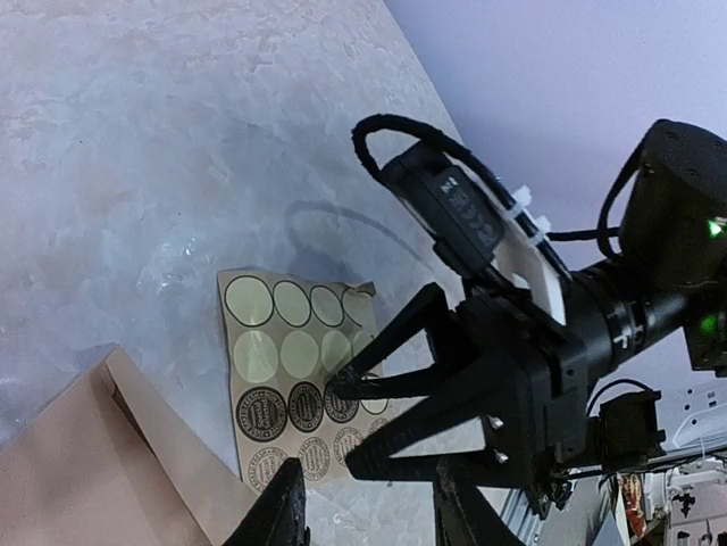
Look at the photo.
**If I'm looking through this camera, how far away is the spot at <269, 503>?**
7.1 cm

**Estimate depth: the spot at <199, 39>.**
22.3 cm

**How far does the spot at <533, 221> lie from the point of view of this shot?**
14.5 cm

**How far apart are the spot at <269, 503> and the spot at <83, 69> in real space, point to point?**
22.0 cm

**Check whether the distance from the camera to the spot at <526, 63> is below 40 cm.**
No

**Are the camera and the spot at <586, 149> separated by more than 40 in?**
No

